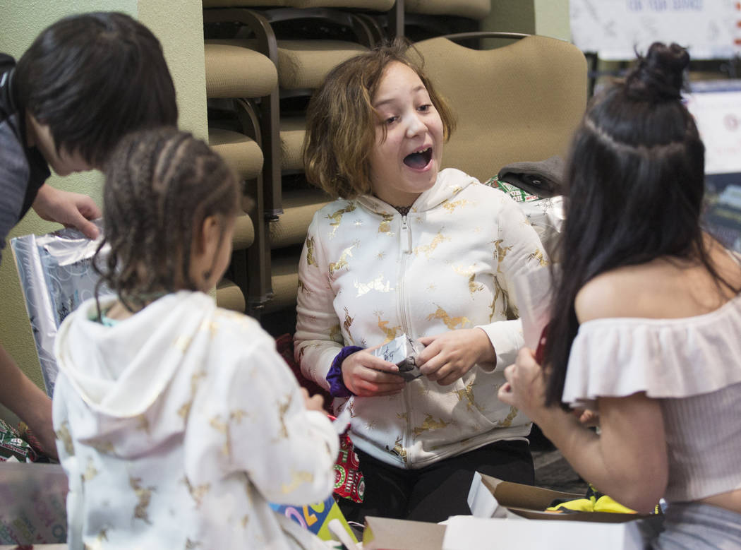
### What's the as-the-crow-flies distance from the open cardboard box at 529,502 to the purple bracelet at 338,373? Give it in cm.
41 centimeters

### How wide does the person with dark hair at 410,290 measure? Give it in cm.
40 centimeters

### Determine the physical width of the white hoodie with gold deer print at 417,301. Give it in cm.
36 centimeters

